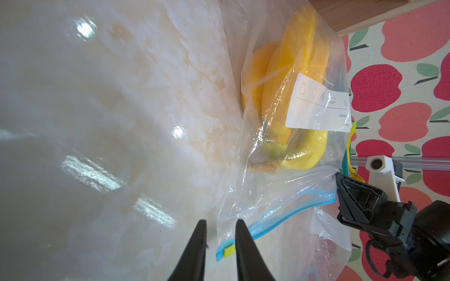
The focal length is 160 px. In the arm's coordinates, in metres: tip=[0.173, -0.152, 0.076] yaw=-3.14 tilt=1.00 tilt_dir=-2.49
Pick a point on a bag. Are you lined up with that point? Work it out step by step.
Bag: at (297, 122)
Where the gripper would land if lowered straight down: (164, 203)
Gap right in the picture ≈ 0.113 m
Gap up in the picture ≈ 0.072 m
Picture right, in the arm's axes = (cos(yaw), sin(yaw)) = (cos(-3.14), sin(-3.14)) = (-1.000, -0.002)
Picture up, in the arm's axes = (-sin(yaw), cos(yaw)) = (0.002, -1.000)
Move = gap right × picture right + gap up × picture up = 0.113 × (-1.000, -0.002) + 0.072 × (0.002, -1.000) = (-0.113, -0.072) m
Goal = tip + move = (0.173, -0.152) + (-0.113, -0.072) = (0.060, -0.224) m
Distance to move = √((-0.113)² + (-0.072)²) = 0.134 m
Lined up (within 0.02 m)? 0.134 ≥ 0.02, so no
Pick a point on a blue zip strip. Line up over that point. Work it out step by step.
Blue zip strip: at (219, 256)
Where the gripper would land if lowered straight down: (164, 203)
Gap right in the picture ≈ 0.068 m
Gap up in the picture ≈ -0.071 m
Picture right, in the arm's axes = (cos(yaw), sin(yaw)) = (cos(-3.14), sin(-3.14)) = (-1.000, -0.002)
Picture up, in the arm's axes = (-sin(yaw), cos(yaw)) = (0.002, -1.000)
Move = gap right × picture right + gap up × picture up = 0.068 × (-1.000, -0.002) + (-0.071) × (0.002, -1.000) = (-0.068, 0.071) m
Goal = tip + move = (0.173, -0.152) + (-0.068, 0.071) = (0.105, -0.081) m
Distance to move = √((-0.068)² + 0.071²) = 0.098 m
Lined up before the move (within 0.02 m)? 0.098 ≥ 0.02, so no
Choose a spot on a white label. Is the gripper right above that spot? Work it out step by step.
White label: at (319, 106)
Where the gripper would land if lowered straight down: (164, 203)
Gap right in the picture ≈ 0.135 m
Gap up in the picture ≈ 0.089 m
Picture right, in the arm's axes = (cos(yaw), sin(yaw)) = (cos(-3.14), sin(-3.14)) = (-1.000, -0.002)
Picture up, in the arm's axes = (-sin(yaw), cos(yaw)) = (0.002, -1.000)
Move = gap right × picture right + gap up × picture up = 0.135 × (-1.000, -0.002) + 0.089 × (0.002, -1.000) = (-0.135, -0.089) m
Goal = tip + move = (0.173, -0.152) + (-0.135, -0.089) = (0.038, -0.241) m
Distance to move = √((-0.135)² + (-0.089)²) = 0.162 m
Lined up (within 0.02 m)? 0.162 ≥ 0.02, so no
